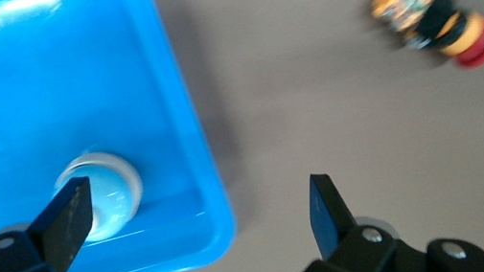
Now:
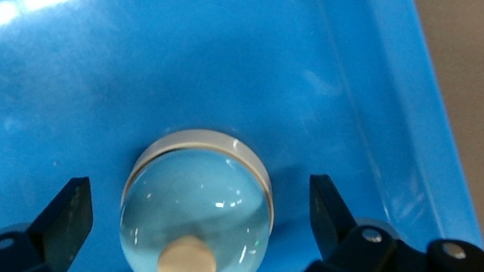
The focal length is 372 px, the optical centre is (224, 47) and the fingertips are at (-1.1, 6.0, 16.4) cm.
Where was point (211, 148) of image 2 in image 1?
[105, 164]
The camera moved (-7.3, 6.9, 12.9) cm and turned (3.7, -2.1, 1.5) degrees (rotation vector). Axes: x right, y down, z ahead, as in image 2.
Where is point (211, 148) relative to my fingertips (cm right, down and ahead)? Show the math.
Match in image 1: (105, 164)
Lens distortion: small
With the camera's turn undone = (105, 164) rotated by (-3.7, 2.1, -1.5) degrees = (121, 192)
Parallax in x = 121 - 211 = -90 px
Pixels from centre = 121 - 224 = -103 px
Depth = (focal length * move right - pixels from centre * move ahead) / parallax = (372 * (-7.3) - (-103) * 12.9) / (-90) = (-2715.6 - (-1328.7)) / (-90) = -1386.9 / (-90) = 15.4 cm
Right of the camera = (x - centre x) * depth / focal length = (211 - 224) * 15.4 / 372 = -0.5 cm
Down from the camera = (y - centre y) * depth / focal length = (148 - 47) * 15.4 / 372 = 4.2 cm
From the fingertips = (right, down, depth) - fingertips = (-0.5, 4.2, 15.4) - (-1.1, 6.0, 16.4) = (0.6, -1.8, -1.0) cm
Would closing now pinch that exact spot? no
